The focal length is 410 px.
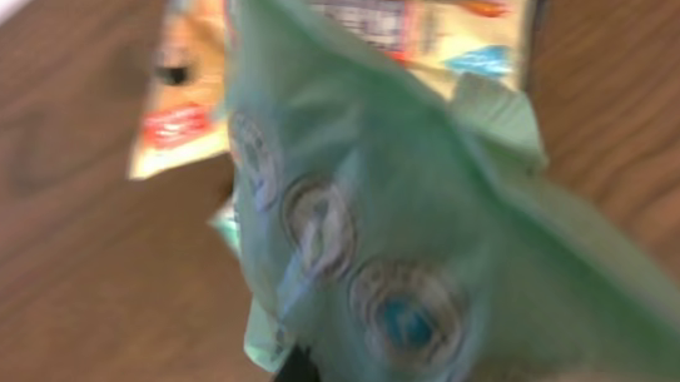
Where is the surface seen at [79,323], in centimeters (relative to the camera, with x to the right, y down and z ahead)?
(-16.3, 8.3, 26.0)

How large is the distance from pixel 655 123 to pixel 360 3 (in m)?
0.185

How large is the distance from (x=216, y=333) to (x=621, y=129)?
27.1 centimetres

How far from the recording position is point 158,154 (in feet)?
0.662

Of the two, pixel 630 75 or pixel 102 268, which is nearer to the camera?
pixel 630 75

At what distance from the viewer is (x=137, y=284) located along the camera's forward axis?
25.7 centimetres

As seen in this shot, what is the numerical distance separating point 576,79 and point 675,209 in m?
0.095

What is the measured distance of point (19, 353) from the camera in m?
0.264

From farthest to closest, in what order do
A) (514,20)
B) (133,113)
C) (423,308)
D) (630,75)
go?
1. (133,113)
2. (630,75)
3. (514,20)
4. (423,308)

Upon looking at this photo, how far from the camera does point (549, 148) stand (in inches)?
9.15

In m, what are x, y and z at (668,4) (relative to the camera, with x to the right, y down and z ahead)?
(0.193, -0.110, 0.228)

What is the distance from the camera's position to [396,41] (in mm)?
190

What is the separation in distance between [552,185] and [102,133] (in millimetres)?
277

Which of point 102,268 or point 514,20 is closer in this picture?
point 514,20

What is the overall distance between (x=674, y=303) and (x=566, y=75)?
14.6 cm

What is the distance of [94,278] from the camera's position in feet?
0.853

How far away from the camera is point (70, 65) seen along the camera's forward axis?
0.265m

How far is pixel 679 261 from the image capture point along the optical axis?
0.731 ft

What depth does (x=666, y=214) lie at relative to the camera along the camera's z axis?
0.224 metres

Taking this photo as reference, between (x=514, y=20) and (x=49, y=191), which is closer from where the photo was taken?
(x=514, y=20)

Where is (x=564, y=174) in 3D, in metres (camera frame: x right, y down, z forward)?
(0.132, -0.010, 0.231)

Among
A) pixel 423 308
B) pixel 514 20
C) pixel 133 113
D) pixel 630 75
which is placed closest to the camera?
pixel 423 308

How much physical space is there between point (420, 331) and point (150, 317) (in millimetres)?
232
